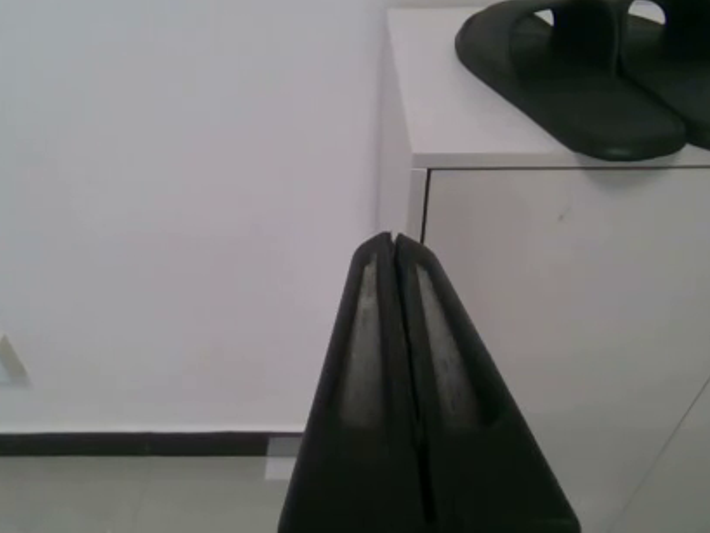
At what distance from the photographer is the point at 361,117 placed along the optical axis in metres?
0.539

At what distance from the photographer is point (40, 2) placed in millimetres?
471

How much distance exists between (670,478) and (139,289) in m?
0.584

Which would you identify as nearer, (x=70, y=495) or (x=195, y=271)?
(x=195, y=271)

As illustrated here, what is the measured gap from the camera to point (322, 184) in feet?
1.914

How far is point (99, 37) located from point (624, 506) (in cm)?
64.6

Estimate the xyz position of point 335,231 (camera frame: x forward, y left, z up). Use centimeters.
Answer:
(61.9, 2.2, 3.8)

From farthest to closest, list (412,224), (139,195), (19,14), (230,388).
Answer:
(230,388) → (139,195) → (19,14) → (412,224)

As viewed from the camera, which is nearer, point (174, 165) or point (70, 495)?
point (174, 165)

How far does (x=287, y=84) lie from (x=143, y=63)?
12.8 cm

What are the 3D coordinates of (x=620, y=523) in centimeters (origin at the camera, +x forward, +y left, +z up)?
(57.4, -26.8, -26.1)

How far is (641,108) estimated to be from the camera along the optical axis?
0.982 ft

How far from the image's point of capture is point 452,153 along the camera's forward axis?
0.924ft

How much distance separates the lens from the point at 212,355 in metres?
0.739

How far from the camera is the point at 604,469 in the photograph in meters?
0.497

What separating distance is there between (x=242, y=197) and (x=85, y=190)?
0.160m

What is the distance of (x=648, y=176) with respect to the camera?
0.298 meters

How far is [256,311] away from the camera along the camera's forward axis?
69.1 centimetres

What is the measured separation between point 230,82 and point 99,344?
0.398 m

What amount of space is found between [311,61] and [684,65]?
29.6cm

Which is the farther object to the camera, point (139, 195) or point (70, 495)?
point (70, 495)

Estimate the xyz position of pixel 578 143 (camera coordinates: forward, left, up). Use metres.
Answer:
(0.279, -0.108, 0.060)

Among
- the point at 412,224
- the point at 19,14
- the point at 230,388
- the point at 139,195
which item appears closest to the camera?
the point at 412,224
